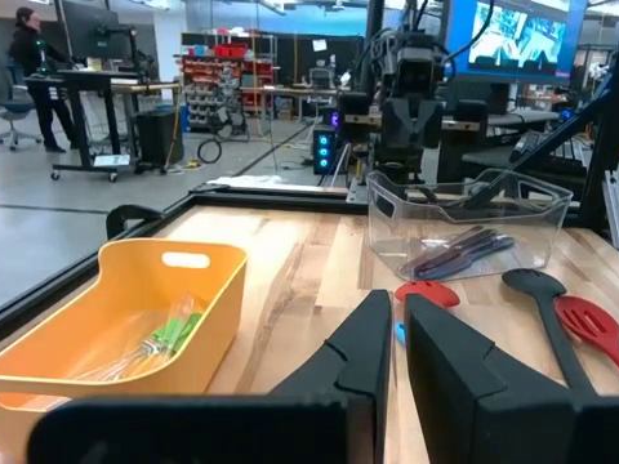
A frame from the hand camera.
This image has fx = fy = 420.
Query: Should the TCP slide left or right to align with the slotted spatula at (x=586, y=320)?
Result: Hmm, right.
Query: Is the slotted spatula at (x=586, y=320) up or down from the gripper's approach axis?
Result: Move down.
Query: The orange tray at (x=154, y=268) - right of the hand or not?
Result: No
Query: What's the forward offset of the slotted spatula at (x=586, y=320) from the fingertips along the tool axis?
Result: It's 28.6 centimetres.
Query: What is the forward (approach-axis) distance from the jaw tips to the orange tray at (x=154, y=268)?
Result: 28.6 centimetres in the pointing direction.
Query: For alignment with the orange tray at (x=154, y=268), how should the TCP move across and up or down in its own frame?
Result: The gripper should go 21.9 centimetres left and 12.0 centimetres down.
